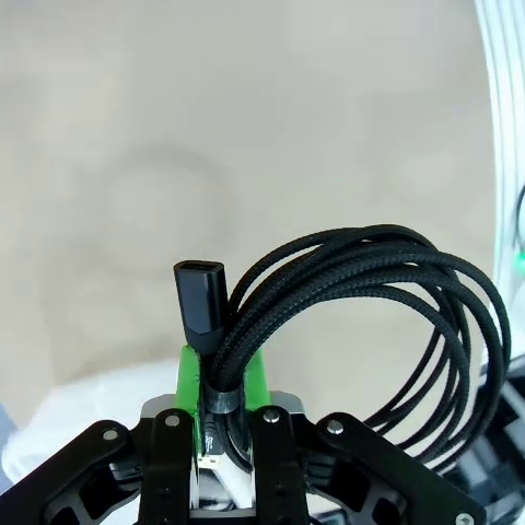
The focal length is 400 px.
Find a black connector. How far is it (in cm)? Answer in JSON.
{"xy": [200, 281], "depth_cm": 12.5}
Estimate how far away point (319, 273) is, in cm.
12.7
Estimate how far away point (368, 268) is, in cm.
12.7
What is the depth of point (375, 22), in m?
0.26
